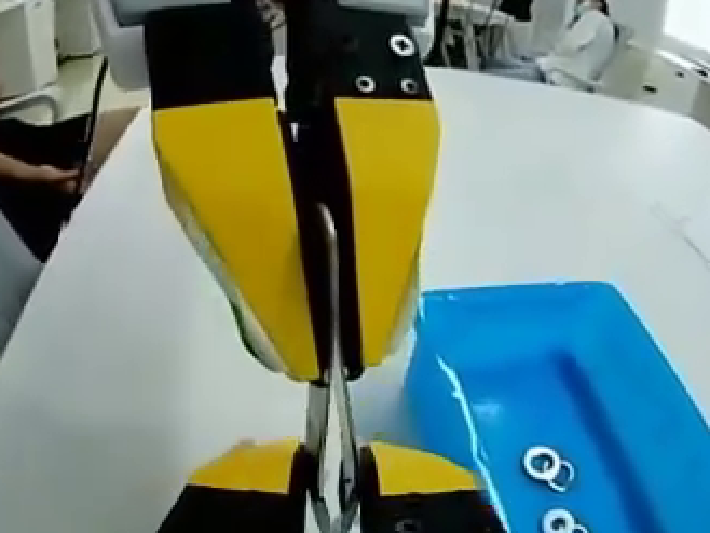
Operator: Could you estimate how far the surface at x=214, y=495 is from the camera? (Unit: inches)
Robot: About 3.0 inches from the camera.
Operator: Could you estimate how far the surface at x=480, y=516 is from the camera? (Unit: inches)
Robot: About 2.9 inches from the camera.
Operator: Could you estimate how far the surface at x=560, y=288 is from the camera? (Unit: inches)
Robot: About 8.7 inches from the camera.
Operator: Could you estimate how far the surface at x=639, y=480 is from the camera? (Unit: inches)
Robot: About 7.1 inches from the camera.
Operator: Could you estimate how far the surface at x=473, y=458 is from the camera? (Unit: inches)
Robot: About 5.9 inches from the camera.
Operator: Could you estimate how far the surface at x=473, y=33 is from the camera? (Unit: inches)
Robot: About 84.0 inches from the camera.
